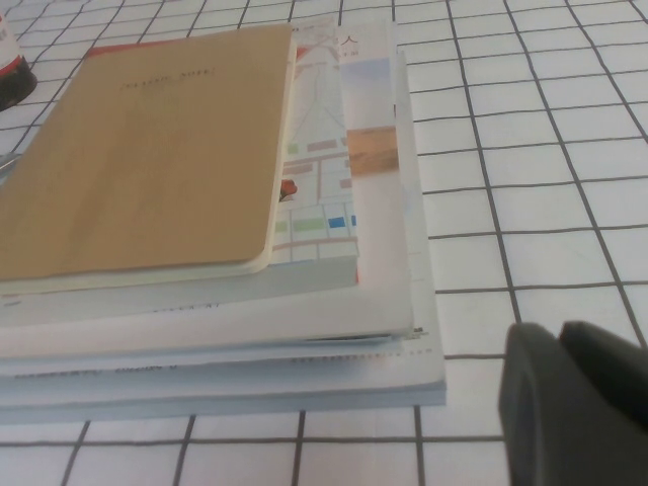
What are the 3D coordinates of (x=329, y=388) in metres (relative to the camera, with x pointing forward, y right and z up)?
(0.268, 0.006, -0.061)

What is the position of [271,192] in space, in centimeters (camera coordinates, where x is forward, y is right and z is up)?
(30.9, -2.2, 2.9)

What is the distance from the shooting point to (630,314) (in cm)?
28.2

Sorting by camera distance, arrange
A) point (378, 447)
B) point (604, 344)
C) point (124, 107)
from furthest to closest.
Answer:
point (124, 107) > point (378, 447) > point (604, 344)

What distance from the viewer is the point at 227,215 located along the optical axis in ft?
0.987

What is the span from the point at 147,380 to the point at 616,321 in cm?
21.6

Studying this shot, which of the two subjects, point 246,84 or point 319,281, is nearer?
point 319,281

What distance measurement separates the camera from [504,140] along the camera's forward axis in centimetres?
39.9

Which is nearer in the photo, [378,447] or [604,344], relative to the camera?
[604,344]

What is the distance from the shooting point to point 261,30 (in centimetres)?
46.3

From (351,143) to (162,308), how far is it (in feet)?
0.505

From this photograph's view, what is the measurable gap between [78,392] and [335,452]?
0.411 feet

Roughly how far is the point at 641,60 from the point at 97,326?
40.8 centimetres

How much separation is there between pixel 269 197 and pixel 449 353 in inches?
4.52

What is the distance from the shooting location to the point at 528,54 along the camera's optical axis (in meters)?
0.474

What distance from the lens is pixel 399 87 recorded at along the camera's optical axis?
445mm

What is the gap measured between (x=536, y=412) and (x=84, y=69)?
47.2cm

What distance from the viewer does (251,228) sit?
28.9cm

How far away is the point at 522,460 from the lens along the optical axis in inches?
3.63

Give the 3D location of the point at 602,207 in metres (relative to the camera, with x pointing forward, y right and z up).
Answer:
(0.337, 0.157, 0.024)

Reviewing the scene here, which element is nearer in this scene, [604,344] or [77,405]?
[604,344]

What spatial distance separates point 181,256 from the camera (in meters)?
0.283

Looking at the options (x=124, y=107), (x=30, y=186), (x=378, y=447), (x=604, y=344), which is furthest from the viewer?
(x=124, y=107)
